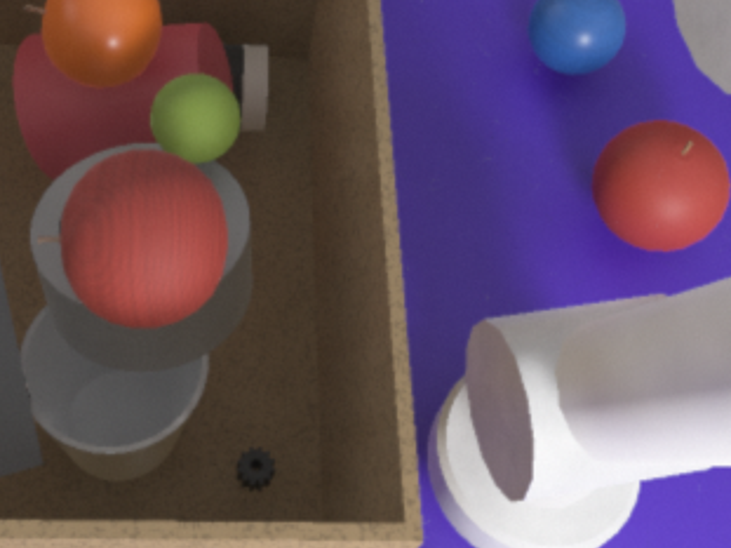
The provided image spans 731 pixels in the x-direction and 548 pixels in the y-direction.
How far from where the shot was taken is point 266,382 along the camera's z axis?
0.63m

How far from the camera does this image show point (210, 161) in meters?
0.53

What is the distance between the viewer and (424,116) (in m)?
0.74

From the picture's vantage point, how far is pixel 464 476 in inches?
23.25

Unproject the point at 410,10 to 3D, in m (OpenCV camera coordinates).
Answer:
(0.032, -0.189, 0.777)

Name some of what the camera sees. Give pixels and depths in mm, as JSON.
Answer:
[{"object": "ball", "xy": [196, 118], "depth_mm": 494}]

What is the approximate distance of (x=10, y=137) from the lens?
67.6 centimetres

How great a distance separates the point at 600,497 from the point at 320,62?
29.5cm

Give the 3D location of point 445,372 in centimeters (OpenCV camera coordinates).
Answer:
(4.6, 5.7, 65.4)

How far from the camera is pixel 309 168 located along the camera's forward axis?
0.70 meters

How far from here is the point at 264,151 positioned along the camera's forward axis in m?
0.70

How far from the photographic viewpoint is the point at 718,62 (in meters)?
0.36
